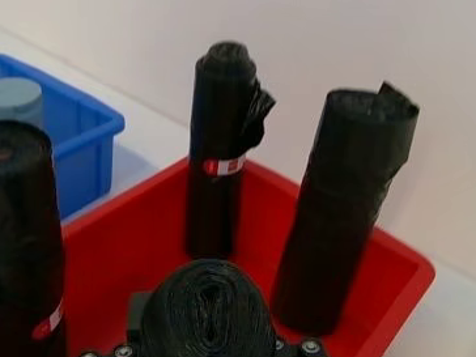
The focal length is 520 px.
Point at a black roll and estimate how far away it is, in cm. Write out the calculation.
Position in the image: (366, 127)
Edges: (299, 195), (375, 217)
Apparent span = √((375 - 299)² + (217 - 195)²) = 79 px
Real span ≈ 4.2 cm
Depth = focal length · real span / apparent span = 520 · 4.2 / 79 = 27.6 cm
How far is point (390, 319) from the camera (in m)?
0.268
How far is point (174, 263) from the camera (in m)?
0.383
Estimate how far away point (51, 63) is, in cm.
63.7
